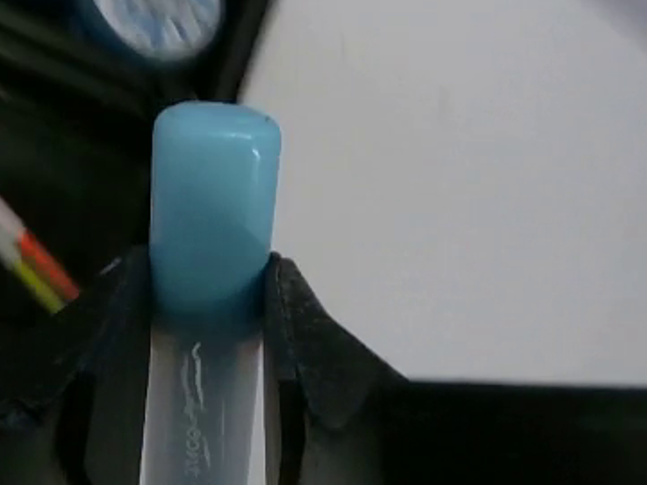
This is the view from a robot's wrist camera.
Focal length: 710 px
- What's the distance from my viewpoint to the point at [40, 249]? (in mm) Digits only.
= 332
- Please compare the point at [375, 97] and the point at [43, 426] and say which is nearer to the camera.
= point at [43, 426]
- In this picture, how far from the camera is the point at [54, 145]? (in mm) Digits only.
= 340
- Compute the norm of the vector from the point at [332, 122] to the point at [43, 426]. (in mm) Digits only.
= 385
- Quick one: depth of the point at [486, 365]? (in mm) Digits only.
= 492
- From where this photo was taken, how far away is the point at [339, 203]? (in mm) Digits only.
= 435
